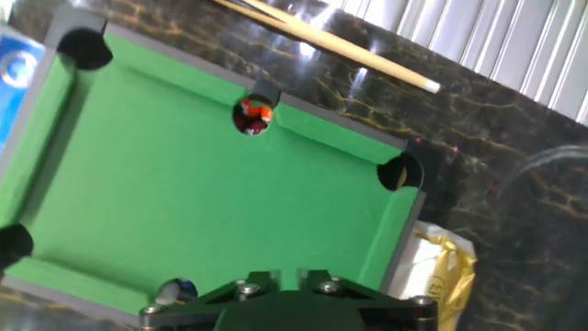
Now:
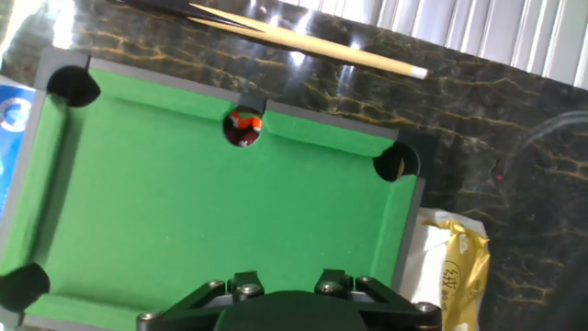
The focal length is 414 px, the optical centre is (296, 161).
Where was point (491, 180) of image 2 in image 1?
[485, 202]
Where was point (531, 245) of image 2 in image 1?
[513, 270]
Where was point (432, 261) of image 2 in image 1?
[419, 274]
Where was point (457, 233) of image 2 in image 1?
[448, 250]
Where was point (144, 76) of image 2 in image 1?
[161, 50]
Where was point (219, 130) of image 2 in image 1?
[228, 115]
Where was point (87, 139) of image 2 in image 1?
[92, 105]
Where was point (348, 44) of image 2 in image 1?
[367, 47]
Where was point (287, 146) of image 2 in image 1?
[294, 141]
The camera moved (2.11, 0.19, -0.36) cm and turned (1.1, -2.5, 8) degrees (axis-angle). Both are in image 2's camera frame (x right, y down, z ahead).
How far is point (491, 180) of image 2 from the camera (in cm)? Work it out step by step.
Same point in image 1: (485, 202)
Lens distortion: small
Corrected for the turn = (485, 202) rotated by (-1.1, 2.5, -8) degrees = (512, 182)
Shift in x = 512 - 491 = 21 px
Pixels from centre = 512 - 296 = 216 px
Depth = (focal length * move right - pixels from centre * move ahead) / shift = (414 * 2.11 - 216 * (-0.36)) / 21 = (873.54 - (-77.76)) / 21 = 951.3 / 21 = 45.3 cm
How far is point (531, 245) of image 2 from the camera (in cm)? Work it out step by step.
Same point in image 1: (513, 270)
Lens distortion: small
Corrected for the turn = (513, 270) rotated by (-1.1, 2.5, -8) degrees = (552, 248)
Shift in x = 552 - 531 = 21 px
Pixels from centre = 552 - 296 = 256 px
Depth = (focal length * move right - pixels from centre * move ahead) / shift = (414 * 2.11 - 256 * (-0.36)) / 21 = (873.54 - (-92.16)) / 21 = 965.7 / 21 = 46.0 cm
